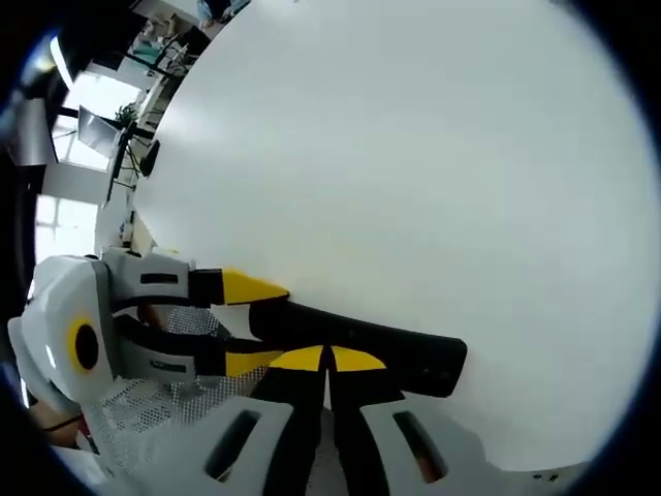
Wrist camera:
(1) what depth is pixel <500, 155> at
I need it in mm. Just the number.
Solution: 102
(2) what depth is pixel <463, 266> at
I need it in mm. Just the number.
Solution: 113
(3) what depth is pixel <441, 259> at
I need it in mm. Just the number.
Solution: 120
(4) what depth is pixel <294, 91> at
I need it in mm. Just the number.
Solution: 187
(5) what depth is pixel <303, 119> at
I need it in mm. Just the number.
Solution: 177
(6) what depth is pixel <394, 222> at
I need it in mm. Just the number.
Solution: 135
